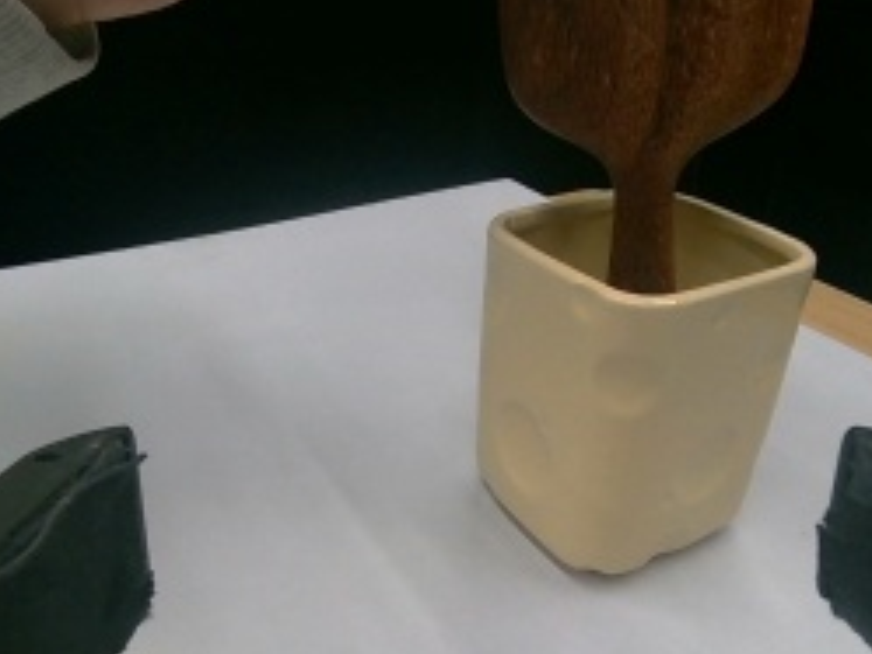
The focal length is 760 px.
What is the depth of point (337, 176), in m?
0.889
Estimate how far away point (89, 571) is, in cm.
7.6
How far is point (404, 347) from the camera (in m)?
0.403
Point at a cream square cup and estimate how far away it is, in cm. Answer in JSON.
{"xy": [628, 386], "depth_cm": 21.6}
